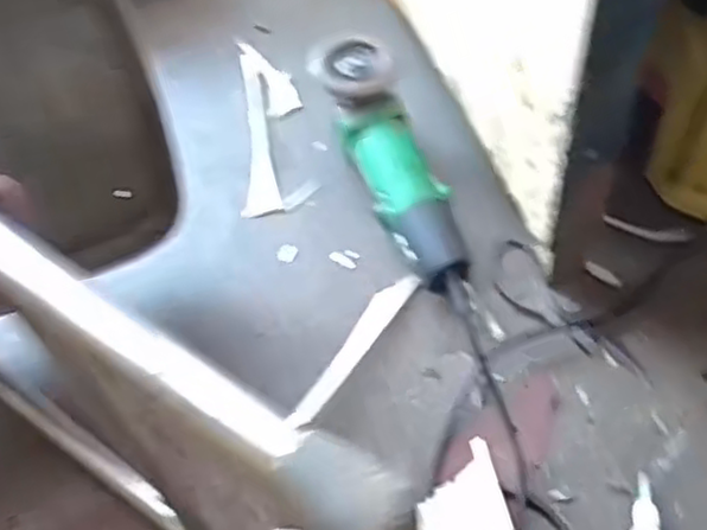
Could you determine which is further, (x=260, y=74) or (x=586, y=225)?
(x=260, y=74)

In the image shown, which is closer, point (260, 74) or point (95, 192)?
point (95, 192)

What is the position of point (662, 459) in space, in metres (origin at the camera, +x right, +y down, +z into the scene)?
(0.247, 0.154, 0.659)

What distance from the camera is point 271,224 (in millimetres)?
800

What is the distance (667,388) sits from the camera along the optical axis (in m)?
0.69

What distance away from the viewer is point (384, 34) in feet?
2.98

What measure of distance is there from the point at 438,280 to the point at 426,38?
0.27m

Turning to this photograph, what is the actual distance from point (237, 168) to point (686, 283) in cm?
43.8

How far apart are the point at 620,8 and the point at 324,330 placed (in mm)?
378

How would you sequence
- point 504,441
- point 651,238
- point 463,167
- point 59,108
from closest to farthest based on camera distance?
point 59,108
point 504,441
point 651,238
point 463,167

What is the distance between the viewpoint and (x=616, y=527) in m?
0.63

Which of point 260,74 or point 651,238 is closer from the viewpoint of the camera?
point 651,238

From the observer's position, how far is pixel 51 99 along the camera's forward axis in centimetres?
59.3

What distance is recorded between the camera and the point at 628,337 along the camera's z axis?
71.6cm

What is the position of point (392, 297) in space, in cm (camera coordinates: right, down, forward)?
(3.5, 2.7, 73.8)

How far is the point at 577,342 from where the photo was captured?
712 millimetres

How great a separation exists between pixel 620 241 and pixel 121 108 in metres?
0.45

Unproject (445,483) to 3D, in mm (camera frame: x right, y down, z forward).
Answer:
(71, 165, 639)

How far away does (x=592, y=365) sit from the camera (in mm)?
699

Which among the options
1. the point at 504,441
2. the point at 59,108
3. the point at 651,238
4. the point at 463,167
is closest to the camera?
the point at 59,108

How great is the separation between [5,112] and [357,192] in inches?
13.56

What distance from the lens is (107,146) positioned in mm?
669
